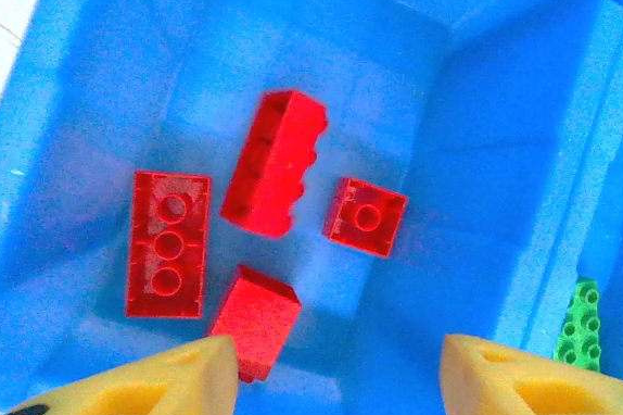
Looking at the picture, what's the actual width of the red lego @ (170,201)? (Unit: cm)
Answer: The real width of the red lego @ (170,201) is roughly 3.1 centimetres.
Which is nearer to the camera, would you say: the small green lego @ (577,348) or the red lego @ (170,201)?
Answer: Between the small green lego @ (577,348) and the red lego @ (170,201), the one closer to the camera is the red lego.
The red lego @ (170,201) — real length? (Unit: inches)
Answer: The actual length of the red lego @ (170,201) is close to 2.5 inches.
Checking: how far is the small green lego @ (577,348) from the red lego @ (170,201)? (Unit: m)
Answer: The real-world distance between the small green lego @ (577,348) and the red lego @ (170,201) is approximately 0.235 metres.
